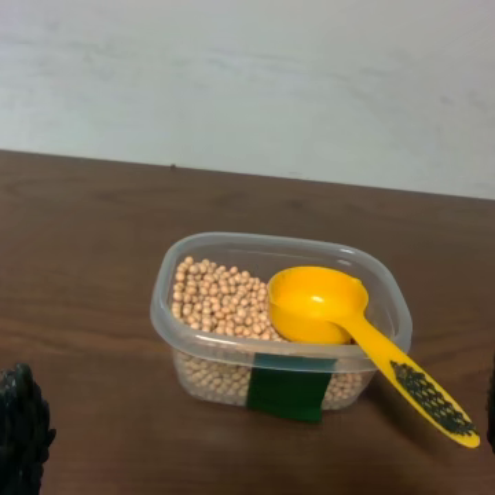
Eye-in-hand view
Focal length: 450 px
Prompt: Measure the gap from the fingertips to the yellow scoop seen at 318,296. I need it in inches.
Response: 8.2in

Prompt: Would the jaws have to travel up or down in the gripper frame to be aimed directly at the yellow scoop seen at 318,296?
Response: down

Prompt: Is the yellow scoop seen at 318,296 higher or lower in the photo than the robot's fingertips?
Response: higher

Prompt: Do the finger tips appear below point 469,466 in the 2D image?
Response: no

